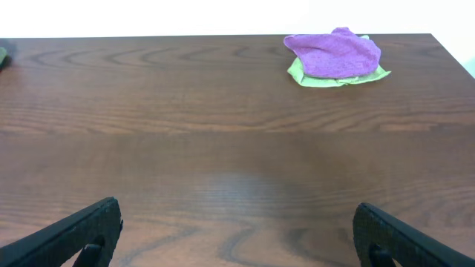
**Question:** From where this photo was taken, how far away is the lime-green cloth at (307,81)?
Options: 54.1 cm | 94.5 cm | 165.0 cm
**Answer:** 54.1 cm

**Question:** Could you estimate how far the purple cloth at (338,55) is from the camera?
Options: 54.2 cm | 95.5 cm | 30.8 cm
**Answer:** 54.2 cm

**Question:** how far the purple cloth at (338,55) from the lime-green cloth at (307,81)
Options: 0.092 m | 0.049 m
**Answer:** 0.092 m

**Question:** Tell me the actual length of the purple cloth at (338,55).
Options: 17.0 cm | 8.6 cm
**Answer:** 17.0 cm

